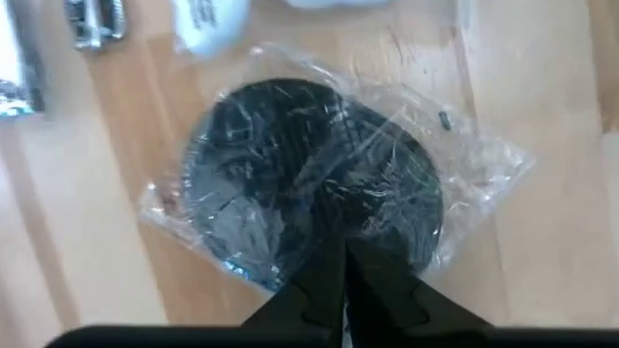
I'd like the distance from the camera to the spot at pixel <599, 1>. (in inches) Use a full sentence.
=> From the viewpoint of this photo, the spot at pixel <599, 1> is 5.2 in away.
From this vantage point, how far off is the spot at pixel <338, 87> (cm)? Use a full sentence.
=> Relative to the camera, the spot at pixel <338, 87> sits at a depth of 13.7 cm.
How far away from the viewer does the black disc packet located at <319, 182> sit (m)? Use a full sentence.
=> The camera is separated from the black disc packet located at <319, 182> by 0.133 m.
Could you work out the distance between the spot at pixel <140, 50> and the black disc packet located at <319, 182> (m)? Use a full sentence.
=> The Euclidean distance from the spot at pixel <140, 50> to the black disc packet located at <319, 182> measures 0.080 m.
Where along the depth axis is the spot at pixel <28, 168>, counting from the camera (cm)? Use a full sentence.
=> The camera is separated from the spot at pixel <28, 168> by 14.3 cm.
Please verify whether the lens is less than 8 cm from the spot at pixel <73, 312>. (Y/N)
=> N
